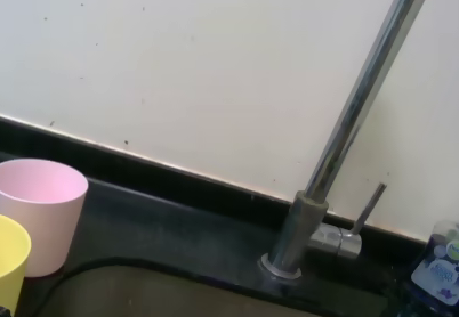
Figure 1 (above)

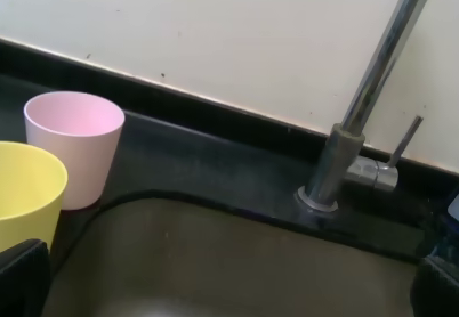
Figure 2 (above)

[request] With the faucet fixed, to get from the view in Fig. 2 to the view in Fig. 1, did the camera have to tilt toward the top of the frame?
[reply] Yes
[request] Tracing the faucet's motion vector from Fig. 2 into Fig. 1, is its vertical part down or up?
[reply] Down
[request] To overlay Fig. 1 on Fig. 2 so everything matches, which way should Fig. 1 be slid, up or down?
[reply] Up
